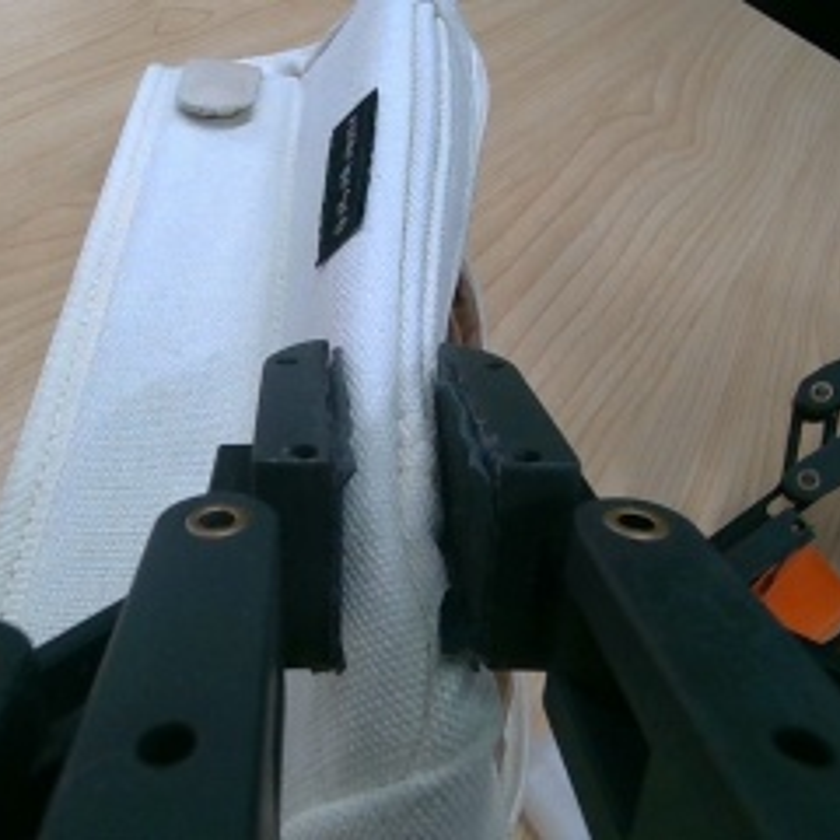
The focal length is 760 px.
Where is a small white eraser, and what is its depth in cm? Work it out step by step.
Pixel: (218, 82)
Edges: (180, 89), (257, 89)
Size in pixels = 257 - 180 = 77 px
Actual size ≈ 2.4 cm
Distance = focal length × actual size / size in pixels = 760 × 2.4 / 77 = 23.7 cm
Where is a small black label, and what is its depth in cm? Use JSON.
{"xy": [355, 134], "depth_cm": 16.8}
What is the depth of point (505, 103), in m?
0.328
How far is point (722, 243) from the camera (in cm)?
31.3
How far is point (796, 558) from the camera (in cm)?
20.8
